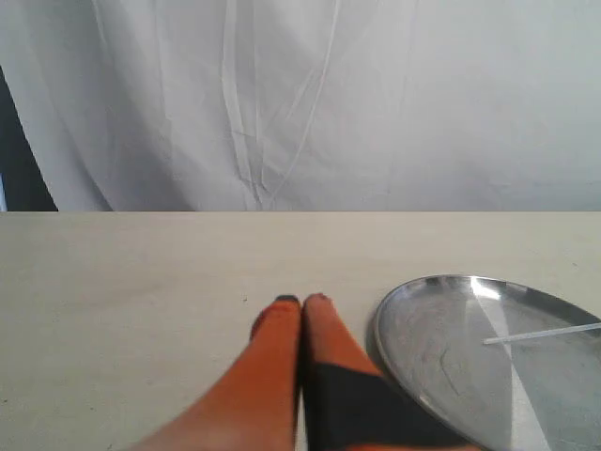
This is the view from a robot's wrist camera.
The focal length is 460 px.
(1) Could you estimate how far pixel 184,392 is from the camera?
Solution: 0.378 m
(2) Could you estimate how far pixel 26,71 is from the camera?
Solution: 0.715 m
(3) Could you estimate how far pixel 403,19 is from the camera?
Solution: 0.767 m
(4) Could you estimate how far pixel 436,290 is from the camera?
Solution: 0.531 m
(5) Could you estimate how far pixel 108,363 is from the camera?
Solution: 0.403 m
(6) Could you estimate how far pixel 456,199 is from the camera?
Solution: 0.930 m
